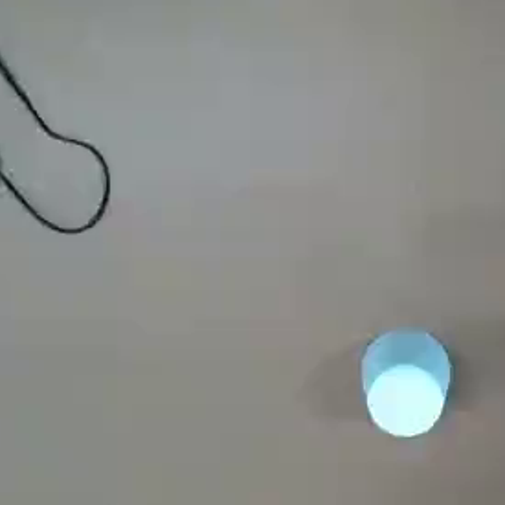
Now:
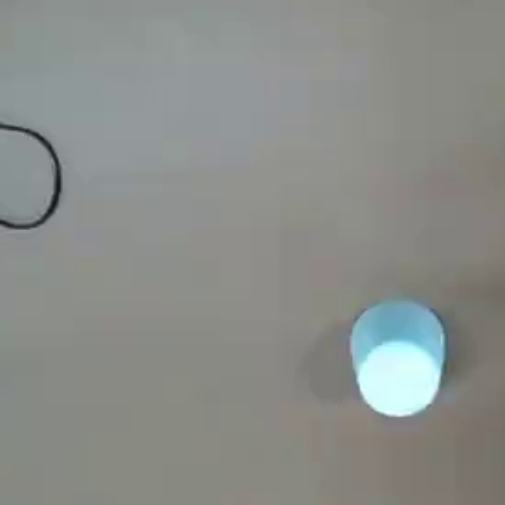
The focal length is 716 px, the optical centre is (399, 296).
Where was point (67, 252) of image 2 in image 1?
[106, 258]
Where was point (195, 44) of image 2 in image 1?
[245, 80]
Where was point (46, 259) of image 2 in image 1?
[87, 263]
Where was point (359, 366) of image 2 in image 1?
[368, 387]
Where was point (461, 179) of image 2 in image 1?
[478, 222]
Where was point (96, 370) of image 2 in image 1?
[120, 370]
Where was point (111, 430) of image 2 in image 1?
[127, 429]
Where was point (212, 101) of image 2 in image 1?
[255, 132]
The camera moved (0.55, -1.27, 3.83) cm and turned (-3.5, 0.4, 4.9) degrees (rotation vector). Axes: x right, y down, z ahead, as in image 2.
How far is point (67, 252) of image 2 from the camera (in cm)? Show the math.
In image 1: (106, 258)
Lens distortion: small
Corrected for the turn = (106, 258) rotated by (3.5, -0.4, -4.9) degrees = (95, 239)
Parallax in x = 95 - 67 = 28 px
Pixels from centre = 95 - 399 = -304 px
Depth = (focal length * move right - pixels from centre * move ahead) / parallax = (716 * 0.55 - (-304) * 3.83) / 28 = (393.8 - (-1164.32)) / 28 = 1558.12 / 28 = 55.6 cm
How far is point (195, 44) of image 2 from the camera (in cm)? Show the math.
In image 1: (245, 80)
Lens distortion: small
Corrected for the turn = (245, 80) rotated by (3.5, -0.4, -4.9) degrees = (216, 46)
Parallax in x = 216 - 195 = 21 px
Pixels from centre = 216 - 399 = -183 px
Depth = (focal length * move right - pixels from centre * move ahead) / parallax = (716 * 0.55 - (-183) * 3.83) / 21 = (393.8 - (-700.89)) / 21 = 1094.69 / 21 = 52.1 cm
